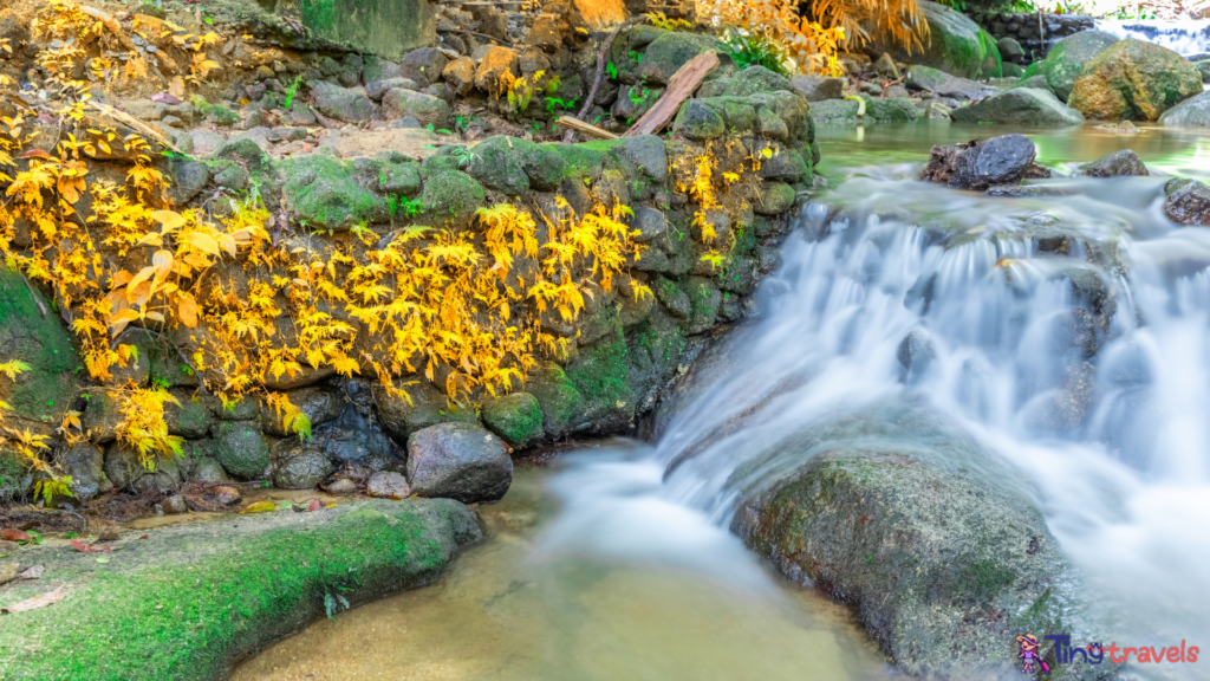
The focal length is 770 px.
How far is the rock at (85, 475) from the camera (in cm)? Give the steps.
Endpoints: (74, 443), (96, 494)
Physical size ≈ 28.2 cm
Apparent size = sqrt((96 - 74)^2 + (494 - 443)^2) = 56 px
Depth = focal length * physical size / apparent size = 770 * 28.2 / 56 = 387.8 cm
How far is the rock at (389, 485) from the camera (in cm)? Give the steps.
Endpoints: (367, 484), (411, 489)
Physical size ≈ 25.9 cm
Apparent size = sqrt((411 - 367)^2 + (489 - 484)^2) = 44 px
Depth = focal length * physical size / apparent size = 770 * 25.9 / 44 = 453.2 cm
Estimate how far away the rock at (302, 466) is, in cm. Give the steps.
Endpoints: (273, 466), (333, 466)
Physical size ≈ 35.4 cm
Apparent size = 333 - 273 = 60 px
Depth = focal length * physical size / apparent size = 770 * 35.4 / 60 = 454.3 cm
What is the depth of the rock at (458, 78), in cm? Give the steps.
Endpoints: (461, 56), (461, 96)
Physical size ≈ 37.0 cm
Apparent size = 96 - 56 = 40 px
Depth = focal length * physical size / apparent size = 770 * 37.0 / 40 = 712.2 cm
